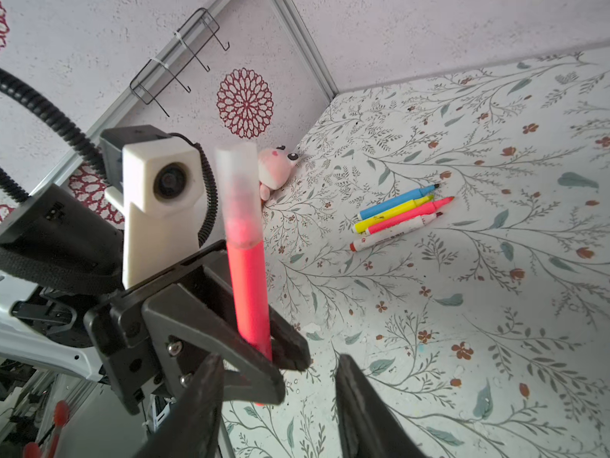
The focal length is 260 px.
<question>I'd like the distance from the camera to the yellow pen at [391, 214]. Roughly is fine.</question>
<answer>40 centimetres.</answer>
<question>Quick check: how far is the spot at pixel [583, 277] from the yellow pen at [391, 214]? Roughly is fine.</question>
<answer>20 centimetres.</answer>
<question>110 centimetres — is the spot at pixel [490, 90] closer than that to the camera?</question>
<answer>Yes.</answer>
